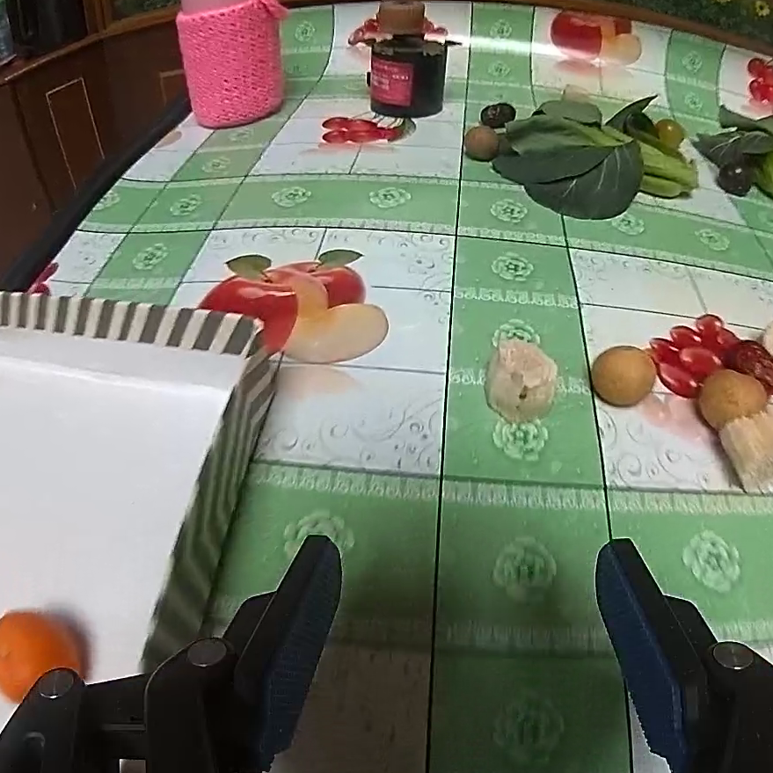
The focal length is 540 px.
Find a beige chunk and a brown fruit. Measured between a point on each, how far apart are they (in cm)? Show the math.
Beige chunk: at (519, 383), depth: about 19.1 cm
Brown fruit: at (622, 372), depth: about 20.0 cm
Gap in the image plane: about 4.1 cm
Depth gap = 20.0 - 19.1 = 0.9 cm
Distance = sqrt(gap in the image plane^2 + depth gap^2) = sqrt(4.1^2 + 0.9^2) = 4.2 cm
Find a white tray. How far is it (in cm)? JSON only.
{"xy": [6, 451], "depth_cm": 16.0}
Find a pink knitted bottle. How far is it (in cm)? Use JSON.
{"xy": [231, 42], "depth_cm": 29.0}
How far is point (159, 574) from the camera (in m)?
0.147
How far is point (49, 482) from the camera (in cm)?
15.7
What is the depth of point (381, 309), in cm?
23.3
